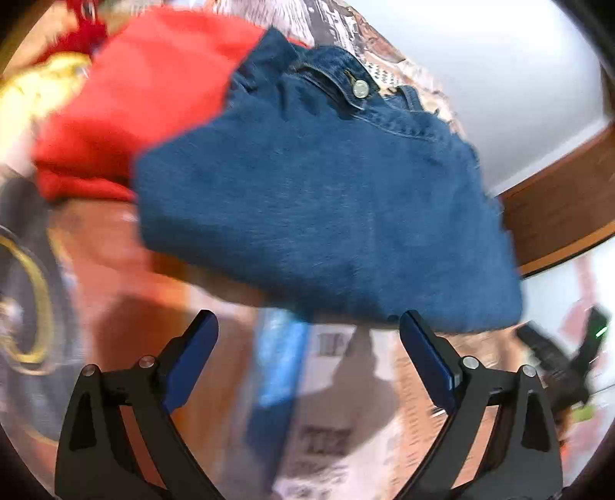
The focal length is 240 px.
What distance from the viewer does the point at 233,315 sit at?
124mm

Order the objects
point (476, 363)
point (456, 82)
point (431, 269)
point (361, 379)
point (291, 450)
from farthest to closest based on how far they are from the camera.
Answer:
point (456, 82) > point (431, 269) > point (361, 379) > point (291, 450) > point (476, 363)

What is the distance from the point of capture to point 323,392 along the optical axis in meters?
0.115

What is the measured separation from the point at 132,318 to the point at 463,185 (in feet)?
0.942

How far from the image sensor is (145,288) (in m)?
0.102

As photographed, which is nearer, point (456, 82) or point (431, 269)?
point (431, 269)

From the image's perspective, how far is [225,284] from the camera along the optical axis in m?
0.128

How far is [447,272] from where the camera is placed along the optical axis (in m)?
0.154

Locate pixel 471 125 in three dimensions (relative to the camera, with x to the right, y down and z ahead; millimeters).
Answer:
(1137, -848, 1179)

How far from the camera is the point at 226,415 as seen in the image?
9.6 centimetres

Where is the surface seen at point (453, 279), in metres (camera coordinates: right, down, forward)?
(0.111, 0.024, 0.155)

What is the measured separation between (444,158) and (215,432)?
0.934 ft

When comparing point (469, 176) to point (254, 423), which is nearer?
point (254, 423)

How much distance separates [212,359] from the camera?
10.8cm

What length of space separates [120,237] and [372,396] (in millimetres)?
175

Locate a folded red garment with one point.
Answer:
[135, 96]

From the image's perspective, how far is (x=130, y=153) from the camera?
0.088 meters
